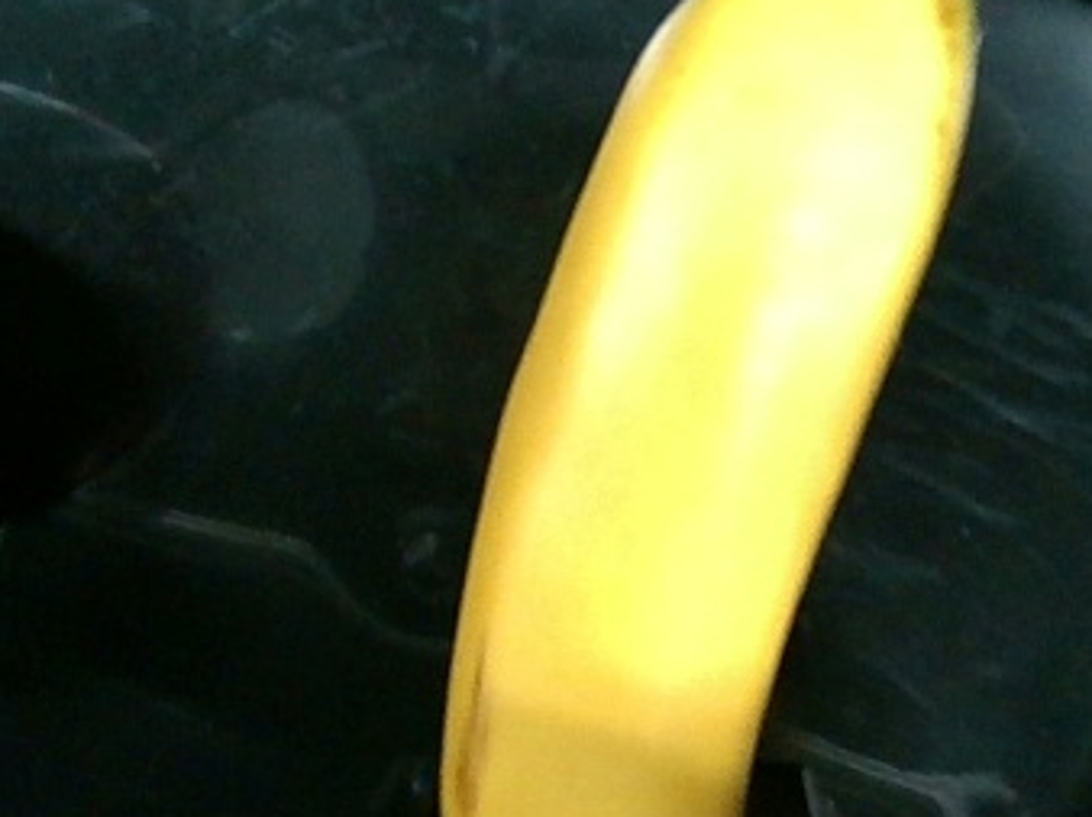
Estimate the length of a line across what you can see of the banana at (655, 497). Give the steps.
Physical size ≈ 3.5 cm
Edge pixels: (493, 461), (821, 535)
Size in the image = √((821 - 493)² + (535 - 461)²) = 336 px
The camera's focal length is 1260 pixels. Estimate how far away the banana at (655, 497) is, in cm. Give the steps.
Distance from the camera = focal length · physical size / size in the image = 1260 · 3.5 / 336 = 13.1 cm
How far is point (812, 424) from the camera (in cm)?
12.4
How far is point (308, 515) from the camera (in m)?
0.176
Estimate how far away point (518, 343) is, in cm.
16.5
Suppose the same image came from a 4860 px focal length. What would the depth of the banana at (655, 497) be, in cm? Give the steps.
Distance from the camera = focal length · physical size / size in the image = 4860 · 3.5 / 336 = 50.6 cm
